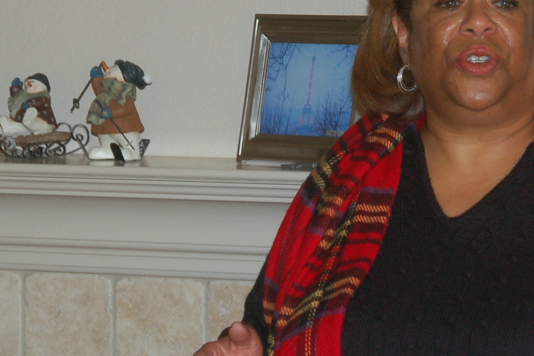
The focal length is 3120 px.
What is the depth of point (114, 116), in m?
4.393
